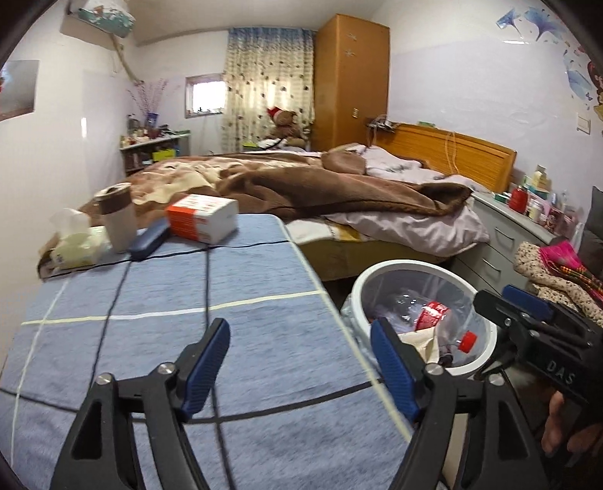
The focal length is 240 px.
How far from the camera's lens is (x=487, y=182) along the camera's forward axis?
93.5 cm

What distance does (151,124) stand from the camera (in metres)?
2.045

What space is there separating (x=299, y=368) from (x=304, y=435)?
7.4 centimetres

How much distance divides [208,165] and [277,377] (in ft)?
4.618

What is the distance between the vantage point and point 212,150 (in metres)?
2.452

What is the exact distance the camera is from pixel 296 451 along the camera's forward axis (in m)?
0.140

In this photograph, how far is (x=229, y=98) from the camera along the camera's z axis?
2.172 m

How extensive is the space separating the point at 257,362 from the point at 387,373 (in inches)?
7.04

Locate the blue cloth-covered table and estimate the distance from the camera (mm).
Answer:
(149, 286), 311 mm

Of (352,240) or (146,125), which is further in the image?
(146,125)

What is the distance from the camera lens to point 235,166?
3.916ft

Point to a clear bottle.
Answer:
(436, 317)

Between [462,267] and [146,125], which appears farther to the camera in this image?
[146,125]

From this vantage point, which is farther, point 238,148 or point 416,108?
point 238,148

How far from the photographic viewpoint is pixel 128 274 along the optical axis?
332mm

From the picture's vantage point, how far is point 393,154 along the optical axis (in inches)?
69.46

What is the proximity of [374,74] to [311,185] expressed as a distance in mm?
1831

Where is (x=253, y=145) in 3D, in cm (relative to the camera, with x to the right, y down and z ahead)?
(-51.4, -108.9, 237.2)

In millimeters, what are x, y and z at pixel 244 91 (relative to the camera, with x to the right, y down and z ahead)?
(-620, -1724, 2172)
